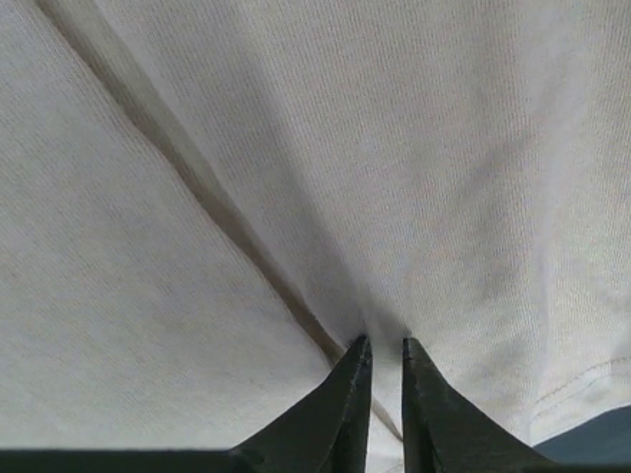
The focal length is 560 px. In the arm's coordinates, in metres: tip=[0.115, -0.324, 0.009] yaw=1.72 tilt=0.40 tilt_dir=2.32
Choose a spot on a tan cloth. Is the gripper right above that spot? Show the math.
Tan cloth: pixel (350, 116)
Where the gripper would land: (383, 353)
Error right in the image ~ -0.006 m
Error up in the image ~ 0.066 m
Image right, in the arm's axes = (cos(yaw), sin(yaw)) = (cos(1.72), sin(1.72)) = (-0.149, 0.989)
Image up, in the arm's axes = (-sin(yaw), cos(yaw)) = (-0.989, -0.149)
Move = error right * image right + error up * image up = -0.006 * (-0.149, 0.989) + 0.066 * (-0.989, -0.149) = (-0.064, -0.016) m
Target = tip + move = (0.115, -0.324) + (-0.064, -0.016) = (0.051, -0.340) m
Length of the move = sqrt((-0.064)**2 + (-0.016)**2) = 0.066 m
Lined up (within 0.02 m)? 0.066 >= 0.02, so no
